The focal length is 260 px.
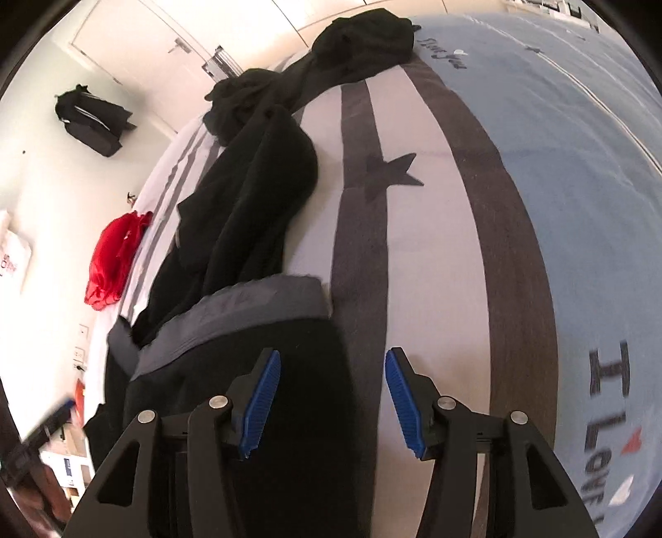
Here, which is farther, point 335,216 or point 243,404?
point 335,216

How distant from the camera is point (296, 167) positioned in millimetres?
214

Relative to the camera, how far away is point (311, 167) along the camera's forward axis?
0.223 meters

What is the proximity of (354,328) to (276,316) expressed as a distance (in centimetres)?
4.8

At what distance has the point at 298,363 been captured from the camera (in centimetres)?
14.0

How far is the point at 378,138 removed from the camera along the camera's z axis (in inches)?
8.28

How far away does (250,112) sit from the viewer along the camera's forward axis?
13.61 inches

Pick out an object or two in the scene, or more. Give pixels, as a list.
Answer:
- grey waistband (232, 315)

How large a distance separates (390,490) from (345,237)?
0.169m

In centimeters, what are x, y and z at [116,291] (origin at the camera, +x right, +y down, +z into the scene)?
(-46.7, 0.5, 41.1)

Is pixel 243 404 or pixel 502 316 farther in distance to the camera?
pixel 502 316

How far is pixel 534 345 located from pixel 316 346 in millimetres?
125

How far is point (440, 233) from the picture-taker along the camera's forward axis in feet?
0.493

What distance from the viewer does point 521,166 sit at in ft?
0.445

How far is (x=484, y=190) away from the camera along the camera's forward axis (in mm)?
144

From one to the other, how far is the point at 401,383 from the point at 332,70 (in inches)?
16.95

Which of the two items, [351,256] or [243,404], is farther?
[351,256]

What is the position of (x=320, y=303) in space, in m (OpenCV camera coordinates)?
(-0.007, 0.009, 0.164)
